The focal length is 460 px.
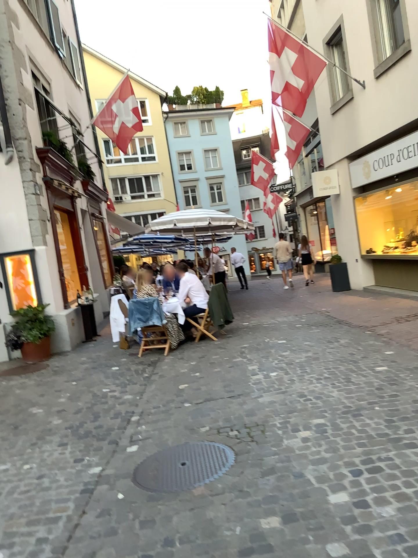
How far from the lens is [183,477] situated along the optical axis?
3049 mm

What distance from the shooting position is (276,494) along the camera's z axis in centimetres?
265

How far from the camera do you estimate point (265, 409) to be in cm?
402

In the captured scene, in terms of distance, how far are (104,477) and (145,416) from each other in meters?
1.15

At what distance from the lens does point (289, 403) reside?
4.06m

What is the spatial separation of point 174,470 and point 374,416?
1.56 meters

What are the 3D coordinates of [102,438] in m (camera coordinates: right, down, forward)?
(-0.90, 1.41, 3.95)

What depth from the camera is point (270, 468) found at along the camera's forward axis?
9.75 feet

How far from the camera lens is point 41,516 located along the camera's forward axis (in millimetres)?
2814

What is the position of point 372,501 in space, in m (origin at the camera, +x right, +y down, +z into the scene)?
(0.86, 1.20, 2.44)

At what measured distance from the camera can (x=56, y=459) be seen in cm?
359

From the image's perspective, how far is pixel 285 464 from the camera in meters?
2.99

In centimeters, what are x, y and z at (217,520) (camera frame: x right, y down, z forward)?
(5, 133, 249)

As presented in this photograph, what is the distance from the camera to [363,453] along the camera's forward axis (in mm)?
2961
